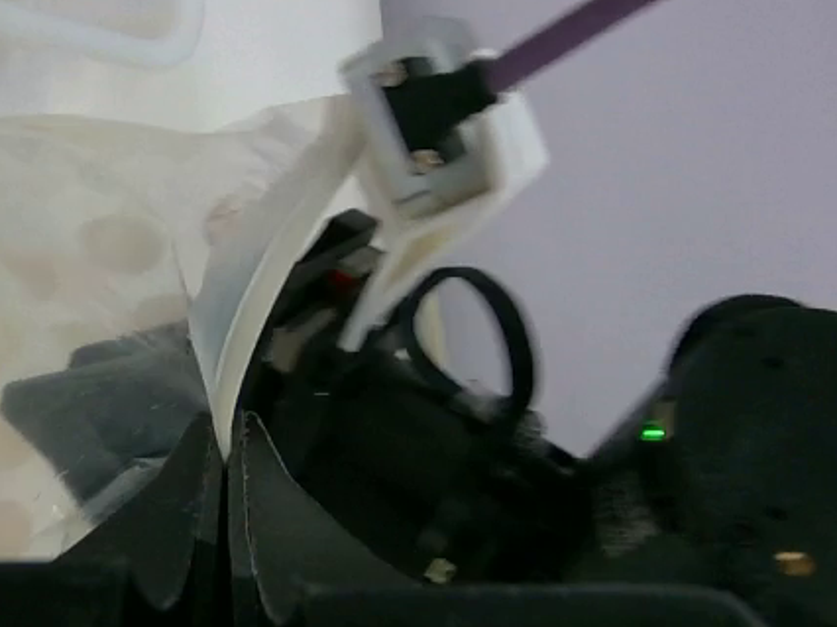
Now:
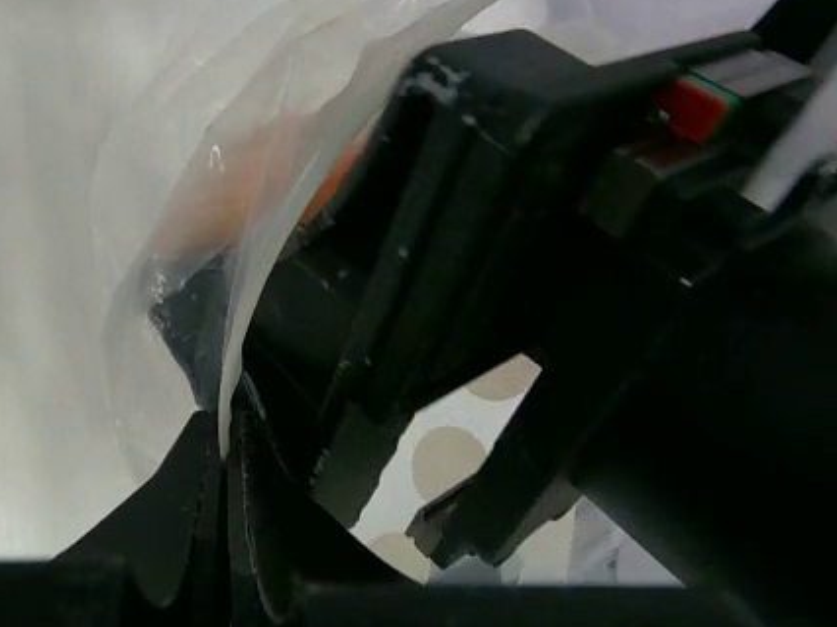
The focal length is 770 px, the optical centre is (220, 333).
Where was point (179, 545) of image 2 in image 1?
on the gripper
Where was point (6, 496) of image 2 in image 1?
out of view
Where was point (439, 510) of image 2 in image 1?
moved
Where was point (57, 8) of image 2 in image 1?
out of view
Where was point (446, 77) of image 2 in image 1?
moved
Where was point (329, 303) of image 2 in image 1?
moved
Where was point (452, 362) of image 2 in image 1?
moved
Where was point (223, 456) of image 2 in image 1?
on the gripper
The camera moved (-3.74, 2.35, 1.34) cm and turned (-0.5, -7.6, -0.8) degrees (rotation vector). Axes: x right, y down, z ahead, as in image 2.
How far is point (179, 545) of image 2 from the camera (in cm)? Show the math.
Match in image 1: it moves with the camera, so can't triangulate
Depth ≈ 8.4 cm
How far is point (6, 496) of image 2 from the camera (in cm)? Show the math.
Match in image 1: out of view, so can't triangulate
Depth ≈ 30.9 cm
